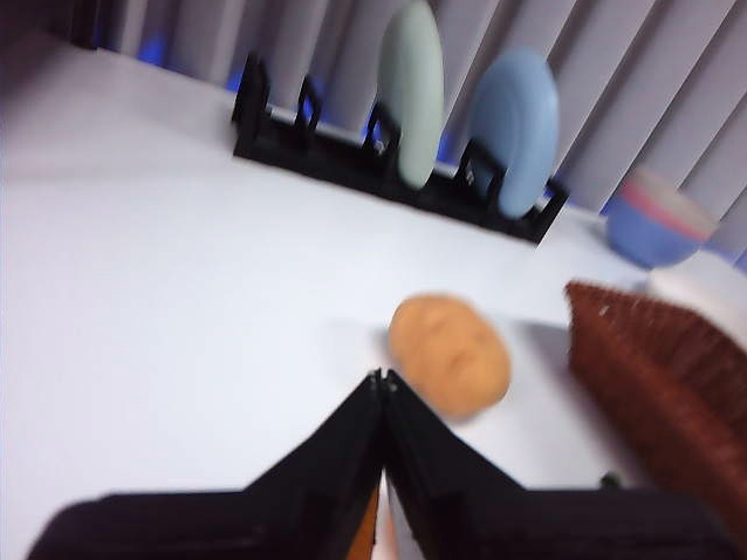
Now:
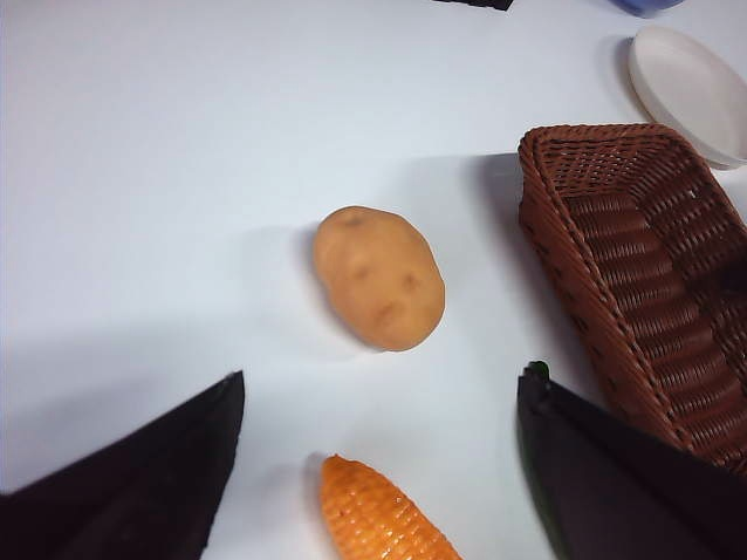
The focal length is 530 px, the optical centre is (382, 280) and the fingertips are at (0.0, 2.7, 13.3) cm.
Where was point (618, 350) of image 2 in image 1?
[671, 418]
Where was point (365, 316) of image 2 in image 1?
[440, 364]
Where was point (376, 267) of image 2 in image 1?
[451, 319]
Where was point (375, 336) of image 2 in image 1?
[448, 389]
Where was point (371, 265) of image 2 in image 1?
[447, 318]
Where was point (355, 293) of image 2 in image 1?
[431, 342]
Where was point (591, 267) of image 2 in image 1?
[639, 355]
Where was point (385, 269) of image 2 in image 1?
[459, 321]
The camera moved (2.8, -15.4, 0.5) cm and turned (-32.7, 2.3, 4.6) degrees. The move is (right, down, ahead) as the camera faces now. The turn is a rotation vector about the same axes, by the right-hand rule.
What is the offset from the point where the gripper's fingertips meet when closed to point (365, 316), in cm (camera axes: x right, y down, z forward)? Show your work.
Same point in image 1: (440, 364)
Lens distortion: small
Corrected for the turn = (440, 364) rotated by (32.7, -2.3, -4.6) degrees = (416, 43)
Disparity in y = 43 - 316 = -273 px
Pixels from centre = 43 - 280 = -237 px
Depth = (focal length * move down - pixels from centre * move ahead) / disparity = (530 * (-15.4) - (-237) * 0.5) / (-273) = (-8162 - (-118.5)) / (-273) = -8043.5 / (-273) = 29.5 cm
Right of the camera = (x - centre x) * depth / focal length = (365 - 382) * 29.5 / 530 = -0.9 cm
Down from the camera = (y - centre y) * depth / focal length = (316 - 280) * 29.5 / 530 = 2.0 cm
Offset = (right, down, depth) - fingertips = (-0.9, 2.0, 29.5) - (0.0, 2.7, 13.3) = (-0.9, -0.7, 16.2) cm
Between the fingers? no
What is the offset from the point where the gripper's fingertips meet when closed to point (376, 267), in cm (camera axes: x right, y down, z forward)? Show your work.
Same point in image 1: (451, 319)
Lens distortion: small
Corrected for the turn = (451, 319) rotated by (32.7, -2.3, -4.6) degrees = (427, -13)
Disparity in y = -13 - 267 = -280 px
Pixels from centre = -13 - 280 = -293 px
Depth = (focal length * move down - pixels from centre * move ahead) / disparity = (530 * (-15.4) - (-293) * 0.5) / (-280) = (-8162 - (-146.5)) / (-280) = -8015.5 / (-280) = 28.6 cm
Right of the camera = (x - centre x) * depth / focal length = (376 - 382) * 28.6 / 530 = -0.3 cm
Down from the camera = (y - centre y) * depth / focal length = (267 - 280) * 28.6 / 530 = -0.7 cm
Offset = (right, down, depth) - fingertips = (-0.3, -0.7, 28.6) - (0.0, 2.7, 13.3) = (-0.3, -3.4, 15.3) cm
Between the fingers? no
